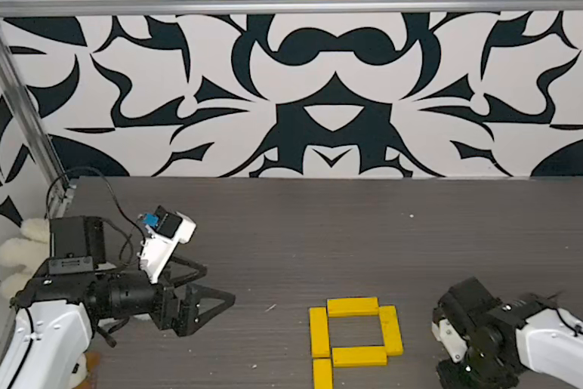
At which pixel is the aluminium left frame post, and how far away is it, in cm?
(53, 176), 123.3 cm
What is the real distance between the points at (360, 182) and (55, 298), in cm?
79.5
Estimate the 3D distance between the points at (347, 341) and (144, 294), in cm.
39.7
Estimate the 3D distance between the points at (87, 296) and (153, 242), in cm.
12.5
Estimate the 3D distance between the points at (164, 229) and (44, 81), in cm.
55.9
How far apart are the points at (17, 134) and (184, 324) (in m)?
0.667
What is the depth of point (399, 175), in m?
1.267
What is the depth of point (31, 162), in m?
1.178
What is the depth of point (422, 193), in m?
1.251
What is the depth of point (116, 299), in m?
0.699
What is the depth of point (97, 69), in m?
1.065
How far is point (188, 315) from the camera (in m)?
0.710
